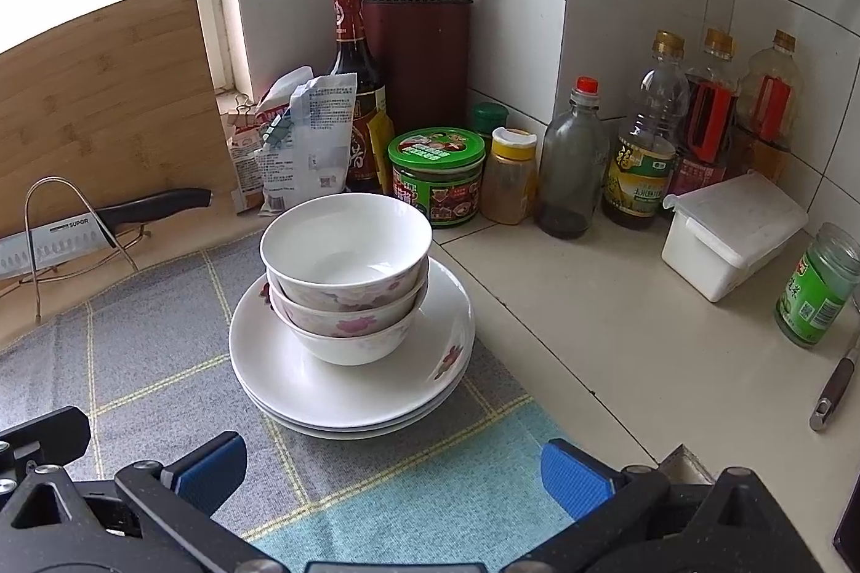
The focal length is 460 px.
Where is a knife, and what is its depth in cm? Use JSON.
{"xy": [74, 237], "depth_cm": 38.8}
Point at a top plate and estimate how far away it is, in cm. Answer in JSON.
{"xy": [306, 389], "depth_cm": 32.5}
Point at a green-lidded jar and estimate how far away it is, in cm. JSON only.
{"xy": [436, 165], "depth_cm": 42.3}
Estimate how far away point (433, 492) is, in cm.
28.6
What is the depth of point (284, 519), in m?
0.274
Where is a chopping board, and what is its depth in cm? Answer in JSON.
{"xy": [104, 101], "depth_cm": 35.6}
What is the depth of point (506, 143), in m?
0.425
